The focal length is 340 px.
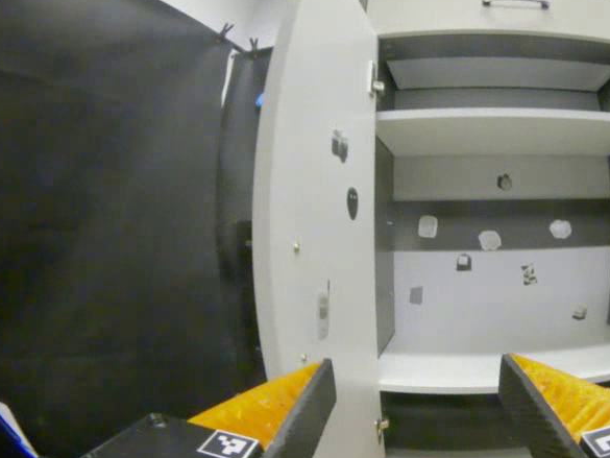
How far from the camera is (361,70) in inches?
14.54

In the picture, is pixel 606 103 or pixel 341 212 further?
pixel 606 103

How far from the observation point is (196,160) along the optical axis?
0.990m

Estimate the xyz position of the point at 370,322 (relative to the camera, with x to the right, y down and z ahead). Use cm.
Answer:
(7.7, 13.5, 40.1)

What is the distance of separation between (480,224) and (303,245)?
479mm

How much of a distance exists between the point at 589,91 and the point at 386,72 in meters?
0.458

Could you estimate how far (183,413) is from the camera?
79.3 centimetres

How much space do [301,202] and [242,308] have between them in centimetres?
89.2

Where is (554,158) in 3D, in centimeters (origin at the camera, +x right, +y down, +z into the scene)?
(49.2, -16.6, 51.9)

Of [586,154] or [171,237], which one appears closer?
[586,154]

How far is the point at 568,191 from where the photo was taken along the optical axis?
1.662 ft

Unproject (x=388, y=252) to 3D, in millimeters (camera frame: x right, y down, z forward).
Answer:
(153, 51, 601)

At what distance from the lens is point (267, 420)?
0.101 meters

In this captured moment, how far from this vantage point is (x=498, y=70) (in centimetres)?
47.7

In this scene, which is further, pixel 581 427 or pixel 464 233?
pixel 464 233

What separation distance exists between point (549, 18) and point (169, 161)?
96.9 centimetres

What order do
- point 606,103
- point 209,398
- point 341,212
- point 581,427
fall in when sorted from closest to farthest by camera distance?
point 581,427, point 341,212, point 606,103, point 209,398

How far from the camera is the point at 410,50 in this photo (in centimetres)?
46.6

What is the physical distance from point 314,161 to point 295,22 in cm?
12.8

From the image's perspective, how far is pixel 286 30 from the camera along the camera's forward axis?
211 millimetres

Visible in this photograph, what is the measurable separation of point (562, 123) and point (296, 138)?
0.406 m

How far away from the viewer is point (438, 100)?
60.6cm

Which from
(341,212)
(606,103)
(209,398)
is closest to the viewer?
(341,212)
